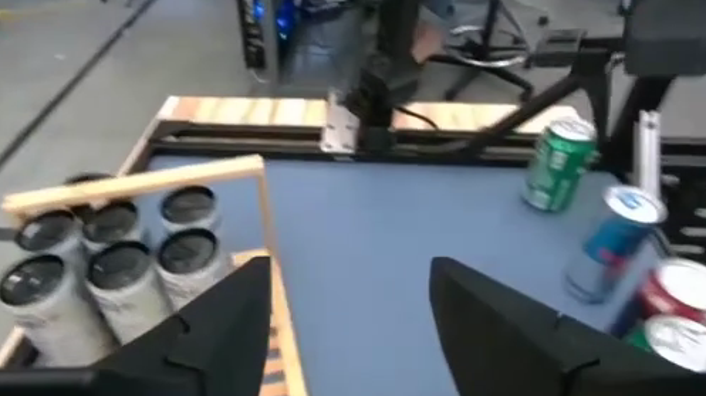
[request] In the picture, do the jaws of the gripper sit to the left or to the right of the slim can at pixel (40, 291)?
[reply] right
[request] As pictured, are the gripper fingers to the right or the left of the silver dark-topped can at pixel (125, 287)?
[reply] right
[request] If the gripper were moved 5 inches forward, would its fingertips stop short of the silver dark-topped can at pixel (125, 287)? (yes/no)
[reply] yes
